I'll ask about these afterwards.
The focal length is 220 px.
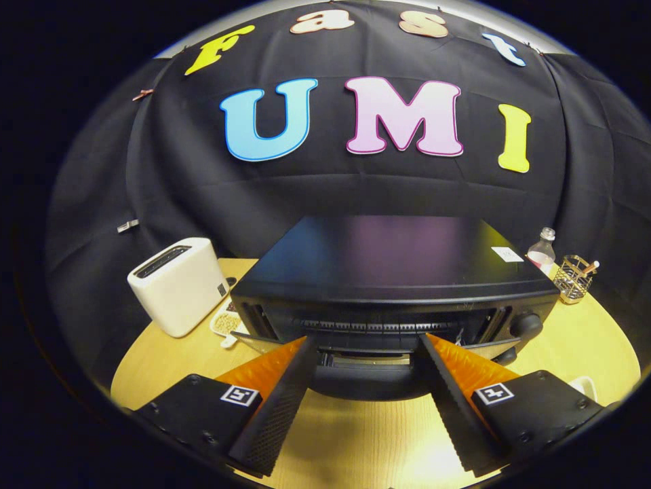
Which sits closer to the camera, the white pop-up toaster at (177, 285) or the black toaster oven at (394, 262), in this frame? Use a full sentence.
Between the white pop-up toaster at (177, 285) and the black toaster oven at (394, 262), the one that comes first in depth is the black toaster oven.
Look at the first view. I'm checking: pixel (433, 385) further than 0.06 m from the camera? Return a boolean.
True
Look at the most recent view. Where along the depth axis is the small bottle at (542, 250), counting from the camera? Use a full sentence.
The distance from the camera to the small bottle at (542, 250) is 0.272 m.
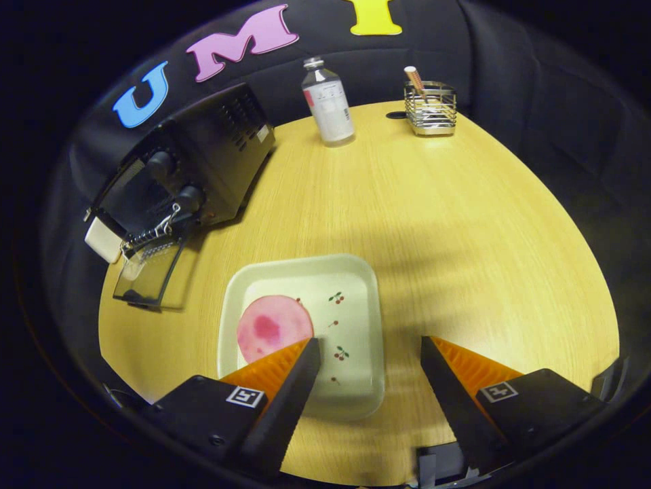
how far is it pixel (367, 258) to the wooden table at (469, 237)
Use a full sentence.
The distance from pixel (367, 258) to the wooden table at (469, 237) is 0.102 m.
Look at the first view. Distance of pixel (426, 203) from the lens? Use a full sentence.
Seen from the camera, pixel (426, 203) lies at a depth of 0.615 m.
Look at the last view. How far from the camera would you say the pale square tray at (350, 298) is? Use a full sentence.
The depth at the pale square tray at (350, 298) is 0.191 m.
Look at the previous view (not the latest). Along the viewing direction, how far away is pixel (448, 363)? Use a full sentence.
The depth of pixel (448, 363) is 0.088 m.
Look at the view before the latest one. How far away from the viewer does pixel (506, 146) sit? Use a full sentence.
From the lens, pixel (506, 146) is about 0.488 m away.
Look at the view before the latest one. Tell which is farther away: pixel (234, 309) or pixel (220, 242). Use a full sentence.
Looking at pixel (234, 309) and pixel (220, 242), the one further back is pixel (220, 242).
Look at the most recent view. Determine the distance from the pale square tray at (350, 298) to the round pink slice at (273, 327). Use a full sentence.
A string stretched from the pale square tray at (350, 298) to the round pink slice at (273, 327) would measure 0.080 m.
